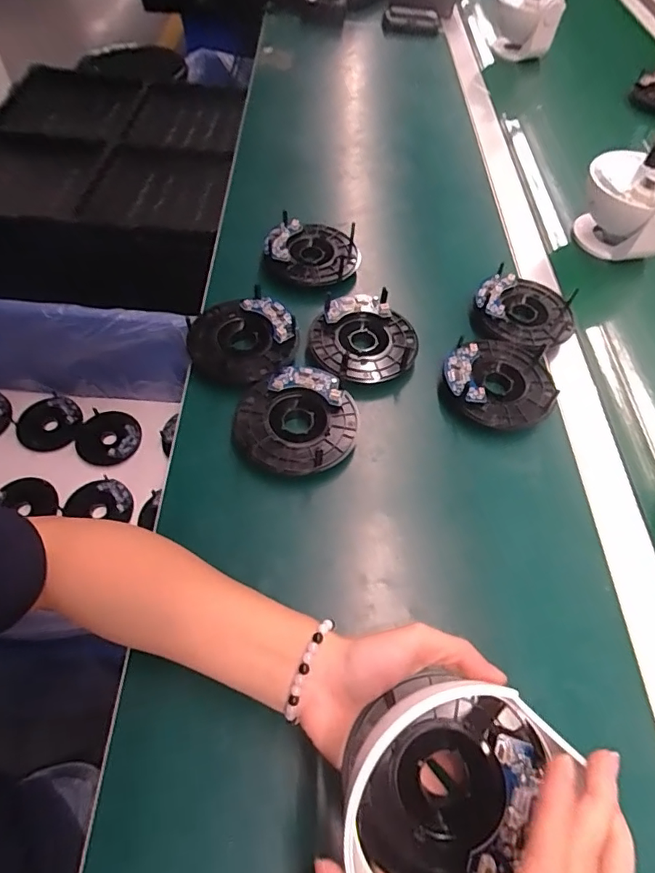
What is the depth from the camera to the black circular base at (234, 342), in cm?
46.4
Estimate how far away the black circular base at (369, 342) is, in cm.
47.0
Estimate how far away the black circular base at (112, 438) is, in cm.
82.8
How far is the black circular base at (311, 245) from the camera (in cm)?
54.1
